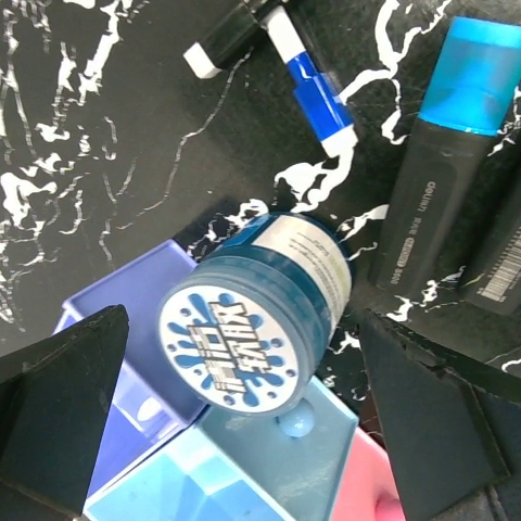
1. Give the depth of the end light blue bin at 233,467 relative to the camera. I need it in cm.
17.4 centimeters
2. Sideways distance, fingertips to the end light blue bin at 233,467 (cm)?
0.4 centimeters to the left
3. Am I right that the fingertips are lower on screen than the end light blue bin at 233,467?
no
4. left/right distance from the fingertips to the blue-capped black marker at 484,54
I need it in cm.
7.5 centimeters to the right
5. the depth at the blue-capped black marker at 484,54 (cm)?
13.1 centimeters
